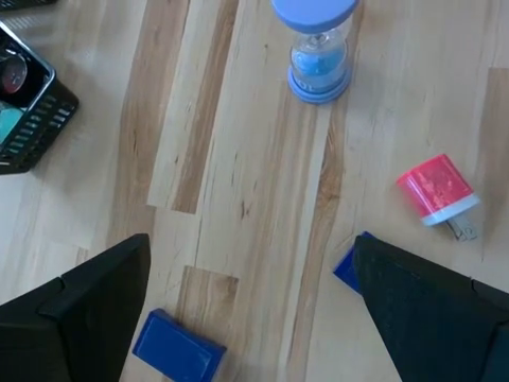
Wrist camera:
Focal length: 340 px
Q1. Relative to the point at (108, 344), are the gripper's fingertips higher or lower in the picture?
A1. higher

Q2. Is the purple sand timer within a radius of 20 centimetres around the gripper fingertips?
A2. yes

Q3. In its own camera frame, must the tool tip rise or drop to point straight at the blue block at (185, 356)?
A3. down

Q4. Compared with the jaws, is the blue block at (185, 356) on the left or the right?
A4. left

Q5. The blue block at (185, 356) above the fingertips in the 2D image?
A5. no

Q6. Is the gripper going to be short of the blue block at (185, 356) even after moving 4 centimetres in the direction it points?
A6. yes

